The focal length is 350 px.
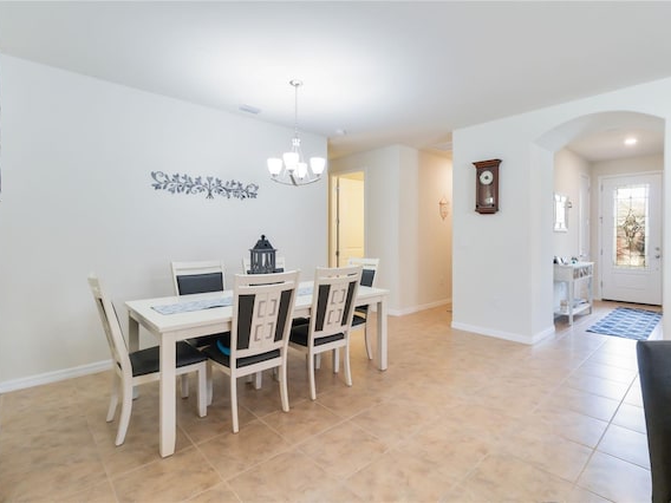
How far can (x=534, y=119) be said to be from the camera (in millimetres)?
3830

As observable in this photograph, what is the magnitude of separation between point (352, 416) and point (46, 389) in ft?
8.29

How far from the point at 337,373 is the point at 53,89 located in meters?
3.43

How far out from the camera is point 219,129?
400 centimetres

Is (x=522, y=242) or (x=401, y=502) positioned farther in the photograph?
(x=522, y=242)

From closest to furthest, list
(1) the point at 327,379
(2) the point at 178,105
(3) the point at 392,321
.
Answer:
(1) the point at 327,379 < (2) the point at 178,105 < (3) the point at 392,321

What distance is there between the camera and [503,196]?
4114mm

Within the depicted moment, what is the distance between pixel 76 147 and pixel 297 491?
10.7 ft

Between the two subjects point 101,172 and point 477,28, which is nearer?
point 477,28

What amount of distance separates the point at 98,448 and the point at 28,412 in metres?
0.90

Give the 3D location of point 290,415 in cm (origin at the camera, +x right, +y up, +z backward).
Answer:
(-31, -113, -246)

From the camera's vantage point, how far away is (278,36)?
2.48 meters

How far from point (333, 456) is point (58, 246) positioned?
2878 millimetres

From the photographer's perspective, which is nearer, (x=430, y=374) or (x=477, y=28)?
(x=477, y=28)

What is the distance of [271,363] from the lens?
96.2 inches

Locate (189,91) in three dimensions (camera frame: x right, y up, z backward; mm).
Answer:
(-1399, 1546, -3486)

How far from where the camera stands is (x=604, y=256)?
6.36m

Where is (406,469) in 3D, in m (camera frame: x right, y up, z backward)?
(0.38, -1.15, -1.86)

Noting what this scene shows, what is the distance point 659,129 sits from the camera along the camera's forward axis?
3461mm

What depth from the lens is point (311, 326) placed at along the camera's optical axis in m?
2.65

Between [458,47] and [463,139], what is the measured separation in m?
2.06

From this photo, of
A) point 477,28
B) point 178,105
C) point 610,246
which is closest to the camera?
point 477,28

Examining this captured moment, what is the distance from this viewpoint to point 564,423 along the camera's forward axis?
2.26 metres
